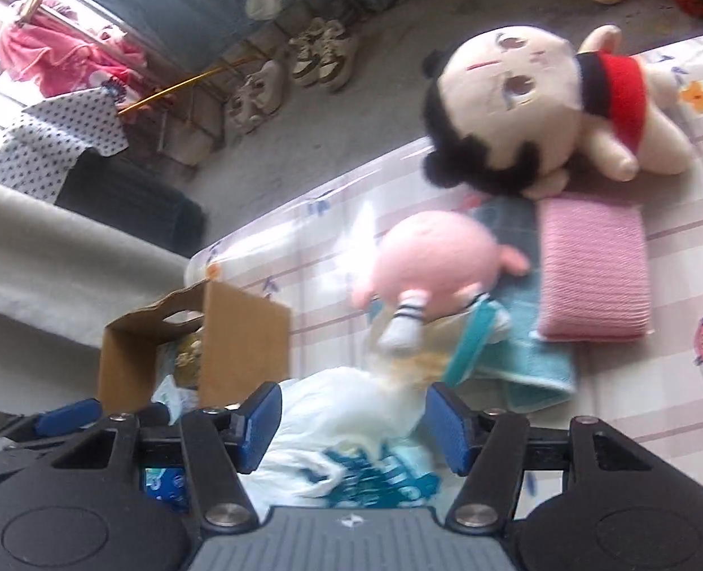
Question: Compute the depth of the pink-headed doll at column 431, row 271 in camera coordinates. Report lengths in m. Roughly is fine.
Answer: Its depth is about 0.29m.

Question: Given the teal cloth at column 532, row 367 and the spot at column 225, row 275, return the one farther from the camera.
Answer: The spot at column 225, row 275 is further away.

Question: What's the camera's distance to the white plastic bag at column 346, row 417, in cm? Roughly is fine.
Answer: The white plastic bag at column 346, row 417 sits about 28cm away.

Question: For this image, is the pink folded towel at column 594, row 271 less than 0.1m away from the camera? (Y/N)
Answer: N.

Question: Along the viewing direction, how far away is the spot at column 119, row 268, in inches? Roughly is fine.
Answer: It's 40in away.

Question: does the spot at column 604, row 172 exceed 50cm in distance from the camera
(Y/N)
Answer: N.

